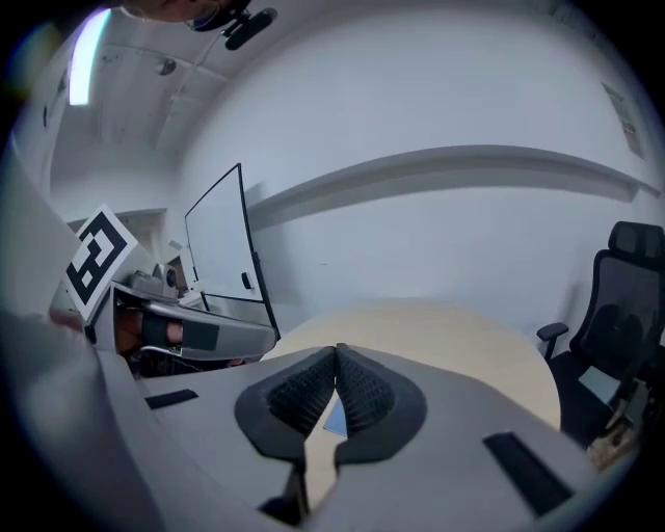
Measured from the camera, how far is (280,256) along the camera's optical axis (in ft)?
4.27

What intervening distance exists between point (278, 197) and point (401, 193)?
849 millimetres

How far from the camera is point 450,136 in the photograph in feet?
1.74

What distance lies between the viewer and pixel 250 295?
106.1 centimetres

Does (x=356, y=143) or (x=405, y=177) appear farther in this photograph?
(x=405, y=177)

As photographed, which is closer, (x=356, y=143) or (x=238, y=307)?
(x=356, y=143)

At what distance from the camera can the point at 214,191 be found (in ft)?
3.45

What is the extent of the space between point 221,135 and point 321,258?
1718 mm

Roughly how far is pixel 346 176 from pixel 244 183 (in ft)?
2.81

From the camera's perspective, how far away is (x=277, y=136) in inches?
35.76

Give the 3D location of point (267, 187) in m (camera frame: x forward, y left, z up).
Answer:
(1.022, 0.476, 0.559)

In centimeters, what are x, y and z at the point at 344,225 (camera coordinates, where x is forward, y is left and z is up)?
(101.8, -7.3, 25.6)

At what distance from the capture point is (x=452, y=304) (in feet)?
2.41

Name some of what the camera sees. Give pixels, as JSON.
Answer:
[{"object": "notebook", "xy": [335, 419]}, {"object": "glass partition", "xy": [224, 248]}]

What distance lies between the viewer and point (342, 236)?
1039 mm

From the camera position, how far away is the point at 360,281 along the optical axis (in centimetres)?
105.4

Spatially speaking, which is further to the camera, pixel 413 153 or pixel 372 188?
pixel 372 188

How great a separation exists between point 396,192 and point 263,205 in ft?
3.26
